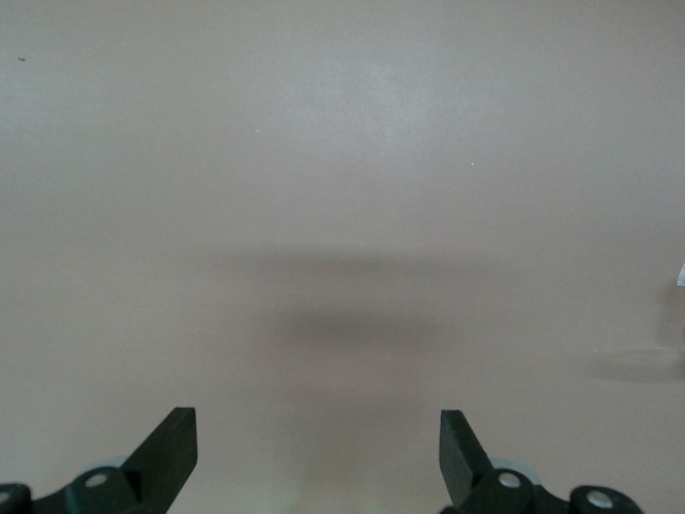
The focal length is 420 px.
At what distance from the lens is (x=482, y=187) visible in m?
0.526

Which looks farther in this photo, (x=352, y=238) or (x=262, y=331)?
(x=262, y=331)

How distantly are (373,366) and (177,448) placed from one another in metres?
0.469

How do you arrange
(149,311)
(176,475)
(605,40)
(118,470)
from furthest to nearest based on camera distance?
(149,311) → (605,40) → (176,475) → (118,470)

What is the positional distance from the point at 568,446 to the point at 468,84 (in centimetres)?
52.0

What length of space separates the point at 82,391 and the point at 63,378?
34 millimetres

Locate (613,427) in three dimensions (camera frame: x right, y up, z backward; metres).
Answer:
(0.381, -0.236, -0.583)

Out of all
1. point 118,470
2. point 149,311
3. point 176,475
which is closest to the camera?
point 118,470

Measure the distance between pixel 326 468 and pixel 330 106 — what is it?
518 mm

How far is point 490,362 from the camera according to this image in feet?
1.884

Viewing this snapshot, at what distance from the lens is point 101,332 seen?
599 millimetres

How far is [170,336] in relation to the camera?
594 millimetres

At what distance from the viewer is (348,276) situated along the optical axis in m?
0.560

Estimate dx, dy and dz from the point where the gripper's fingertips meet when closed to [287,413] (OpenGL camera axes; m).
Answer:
(-0.076, -0.162, -0.445)

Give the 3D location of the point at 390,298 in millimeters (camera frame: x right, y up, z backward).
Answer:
(60, -49, -563)

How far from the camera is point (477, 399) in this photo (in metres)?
0.587

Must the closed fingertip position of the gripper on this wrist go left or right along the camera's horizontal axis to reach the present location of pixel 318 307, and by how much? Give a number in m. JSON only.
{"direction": "left", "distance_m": 0.027}

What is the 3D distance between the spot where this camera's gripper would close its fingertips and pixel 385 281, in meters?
0.401

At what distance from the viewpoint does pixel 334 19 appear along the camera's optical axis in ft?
1.623

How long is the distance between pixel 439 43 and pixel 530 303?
0.350 m

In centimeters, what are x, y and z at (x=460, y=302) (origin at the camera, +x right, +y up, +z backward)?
(15.5, -5.5, -55.9)

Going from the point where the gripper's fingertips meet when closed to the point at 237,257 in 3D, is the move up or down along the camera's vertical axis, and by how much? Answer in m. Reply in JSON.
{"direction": "up", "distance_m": 0.068}

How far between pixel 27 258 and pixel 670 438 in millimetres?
944

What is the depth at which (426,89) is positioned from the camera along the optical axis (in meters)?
0.505

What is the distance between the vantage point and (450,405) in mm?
591

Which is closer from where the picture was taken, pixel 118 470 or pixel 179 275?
pixel 118 470

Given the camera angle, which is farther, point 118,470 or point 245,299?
point 245,299
